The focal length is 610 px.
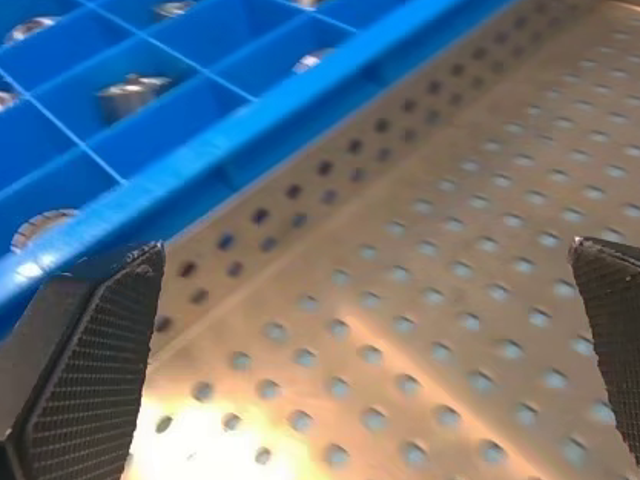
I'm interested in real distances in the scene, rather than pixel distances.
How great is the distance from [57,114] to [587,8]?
29.3 cm

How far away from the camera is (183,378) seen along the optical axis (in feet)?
0.728

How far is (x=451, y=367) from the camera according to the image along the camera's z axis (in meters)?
0.215

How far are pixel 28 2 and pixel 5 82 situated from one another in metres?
0.082

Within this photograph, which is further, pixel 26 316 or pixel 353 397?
pixel 353 397

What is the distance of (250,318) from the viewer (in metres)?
0.236

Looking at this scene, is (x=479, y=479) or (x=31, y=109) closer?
(x=479, y=479)

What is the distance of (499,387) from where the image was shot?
20.8cm

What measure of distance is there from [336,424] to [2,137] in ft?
0.660

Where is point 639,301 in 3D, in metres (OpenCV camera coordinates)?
(0.044, 0.008, 0.086)

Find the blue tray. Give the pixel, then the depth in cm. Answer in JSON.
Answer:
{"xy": [200, 146], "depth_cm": 21.0}

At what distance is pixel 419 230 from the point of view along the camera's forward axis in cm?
25.6

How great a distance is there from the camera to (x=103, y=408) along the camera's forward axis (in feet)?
0.245

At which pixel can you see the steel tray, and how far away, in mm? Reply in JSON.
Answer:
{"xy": [507, 330], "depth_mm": 222}

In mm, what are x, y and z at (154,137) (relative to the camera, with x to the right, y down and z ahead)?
(-75, -46, 267)

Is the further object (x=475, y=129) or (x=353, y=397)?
(x=475, y=129)

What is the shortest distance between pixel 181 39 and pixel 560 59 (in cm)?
20.4

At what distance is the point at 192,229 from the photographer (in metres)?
0.211

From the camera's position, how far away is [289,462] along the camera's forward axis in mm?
199
